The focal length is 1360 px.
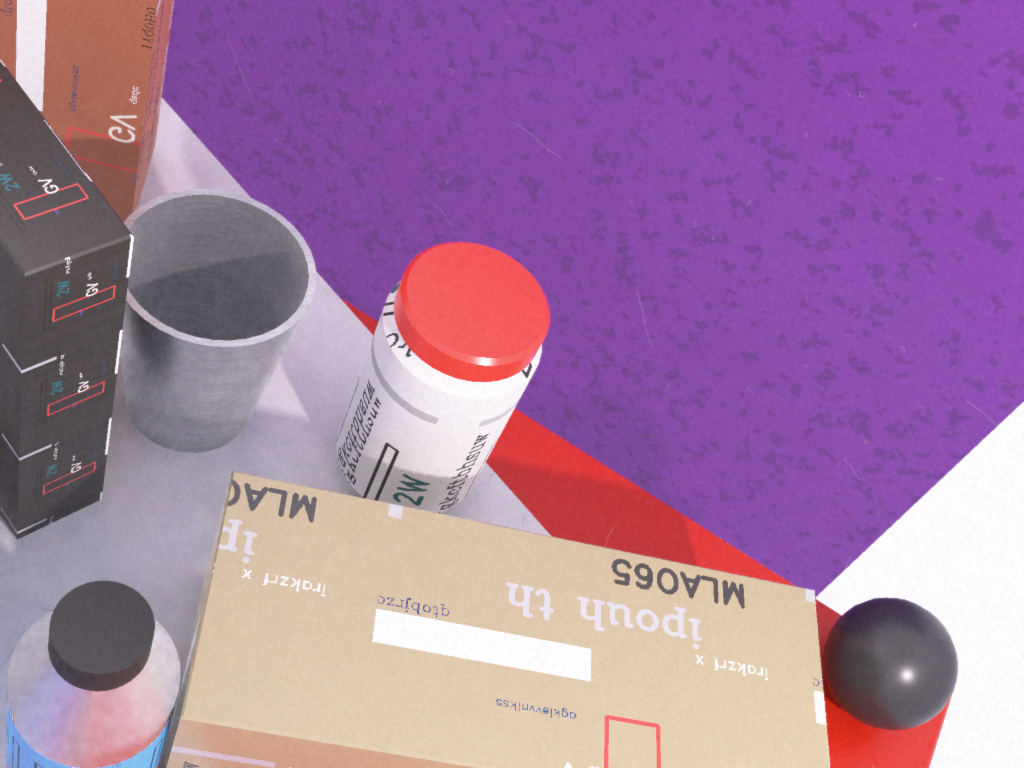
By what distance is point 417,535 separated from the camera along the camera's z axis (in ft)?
1.620

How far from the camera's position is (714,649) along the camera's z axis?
504 millimetres

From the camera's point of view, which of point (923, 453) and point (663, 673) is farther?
point (923, 453)

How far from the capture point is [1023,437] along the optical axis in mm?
1838

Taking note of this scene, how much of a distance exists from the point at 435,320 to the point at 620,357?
1.594 feet

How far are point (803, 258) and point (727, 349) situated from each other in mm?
103

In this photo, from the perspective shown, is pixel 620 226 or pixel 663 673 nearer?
pixel 663 673

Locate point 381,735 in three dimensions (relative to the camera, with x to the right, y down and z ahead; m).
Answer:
(-0.043, 0.115, 0.447)

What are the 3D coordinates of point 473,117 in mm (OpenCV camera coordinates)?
(-25, -175, 896)

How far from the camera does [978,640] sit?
1.618 meters

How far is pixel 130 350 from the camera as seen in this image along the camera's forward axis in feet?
1.732

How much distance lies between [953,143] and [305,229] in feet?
1.645

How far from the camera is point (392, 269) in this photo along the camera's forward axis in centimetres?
103.2

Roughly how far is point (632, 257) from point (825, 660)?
1.261 ft

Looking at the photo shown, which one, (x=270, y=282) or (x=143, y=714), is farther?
(x=270, y=282)

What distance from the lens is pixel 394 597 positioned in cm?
47.7

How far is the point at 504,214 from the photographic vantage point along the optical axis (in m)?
0.940
